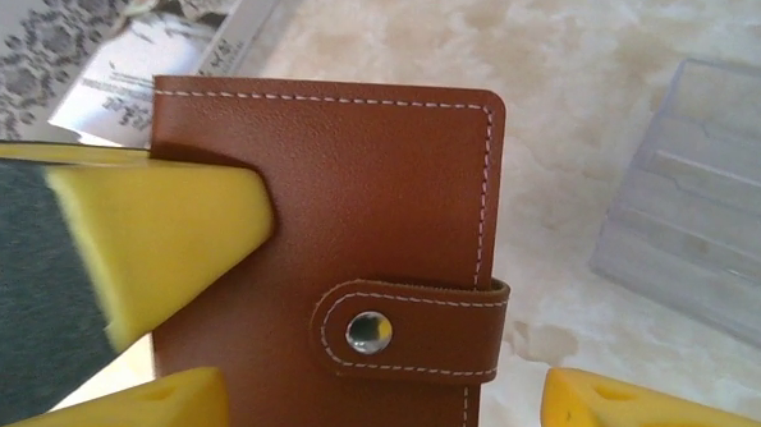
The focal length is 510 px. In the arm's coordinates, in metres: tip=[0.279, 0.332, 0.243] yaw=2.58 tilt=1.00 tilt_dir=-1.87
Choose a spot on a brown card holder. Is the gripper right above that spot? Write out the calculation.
Brown card holder: pixel (380, 173)
Going straight down, the gripper lands at: (426, 407)
Offset right in the picture ≈ 0.001 m
Offset up in the picture ≈ 0.043 m
Picture right, in the arm's axes = (cos(yaw), sin(yaw)) = (cos(2.58), sin(2.58)) = (-0.846, 0.533)
Picture up, in the arm's axes = (-sin(yaw), cos(yaw)) = (-0.533, -0.846)
Move = offset right * picture right + offset up * picture up = 0.001 * (-0.846, 0.533) + 0.043 * (-0.533, -0.846) = (-0.024, -0.036) m
Target = tip + move = (0.279, 0.332) + (-0.024, -0.036) = (0.255, 0.296) m
Distance to move = sqrt((-0.024)^2 + (-0.036)^2) = 0.043 m
Lined up (within 0.02 m)? 0.043 >= 0.02, so no
